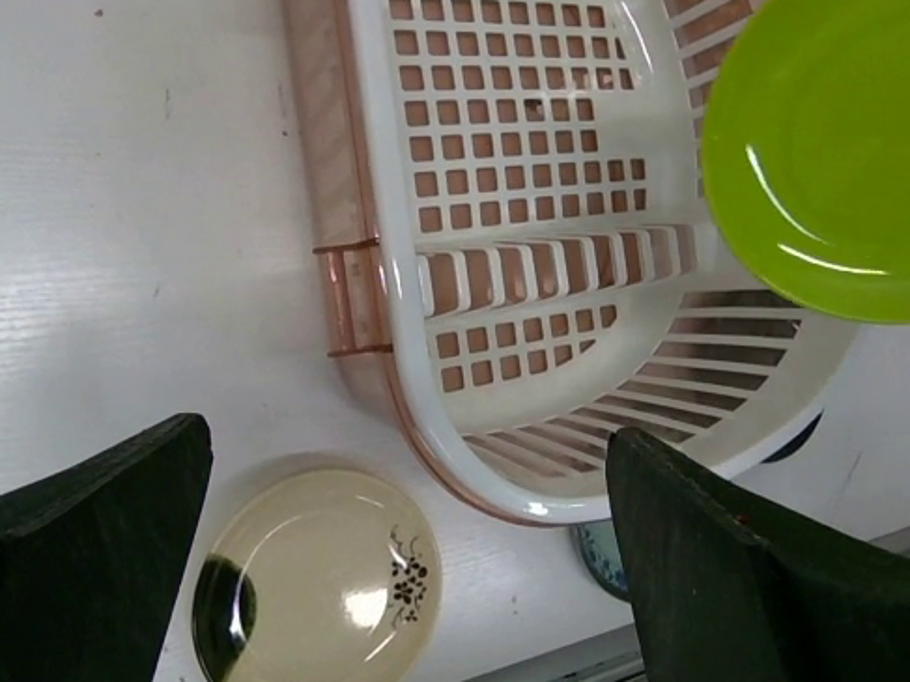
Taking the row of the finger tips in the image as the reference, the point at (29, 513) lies below it.
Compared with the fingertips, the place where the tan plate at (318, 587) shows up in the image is lower.
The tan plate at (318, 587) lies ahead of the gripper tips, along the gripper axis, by 8.7 cm.
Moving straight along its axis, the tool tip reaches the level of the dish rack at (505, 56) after 37.8 cm.
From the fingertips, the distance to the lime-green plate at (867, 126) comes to 25.0 cm.
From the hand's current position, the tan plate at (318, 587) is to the left.
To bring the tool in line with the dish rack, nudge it right.
